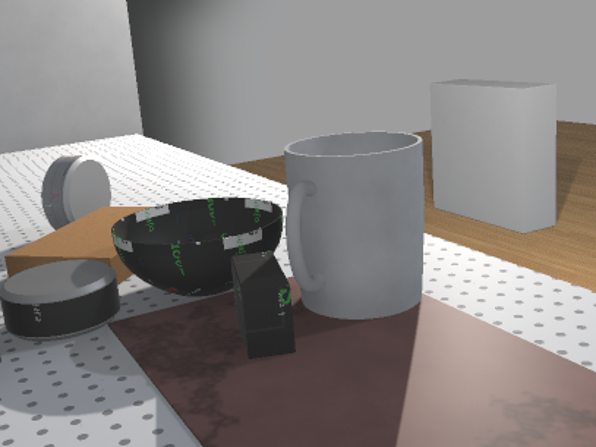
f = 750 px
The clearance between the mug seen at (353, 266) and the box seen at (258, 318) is 0.007 m.
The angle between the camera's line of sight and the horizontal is 16 deg.
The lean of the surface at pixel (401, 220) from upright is 2 deg.
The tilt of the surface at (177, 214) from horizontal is 81 deg.
